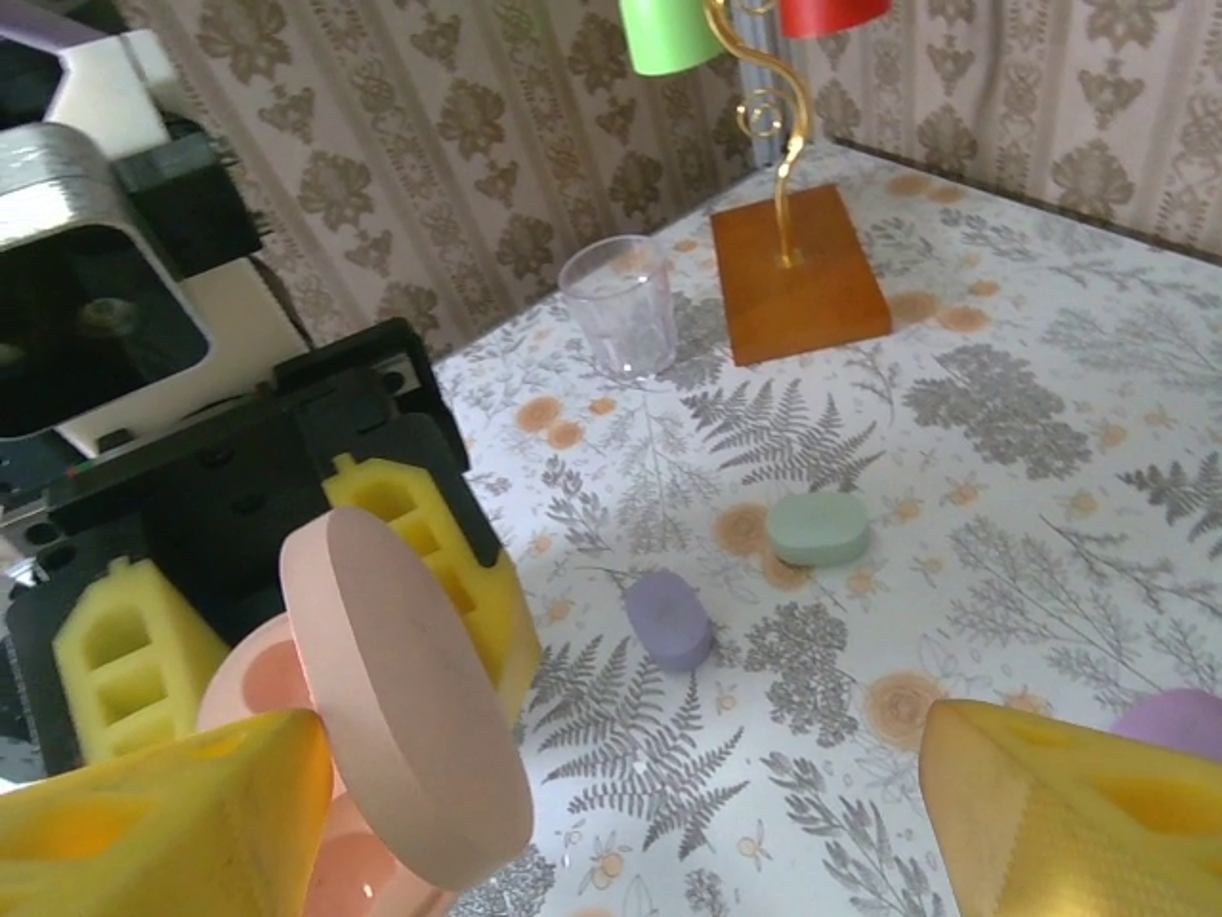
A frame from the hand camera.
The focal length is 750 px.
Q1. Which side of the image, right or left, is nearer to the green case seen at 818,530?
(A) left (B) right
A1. B

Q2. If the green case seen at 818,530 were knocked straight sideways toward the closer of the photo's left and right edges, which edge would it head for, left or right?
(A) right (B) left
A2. A

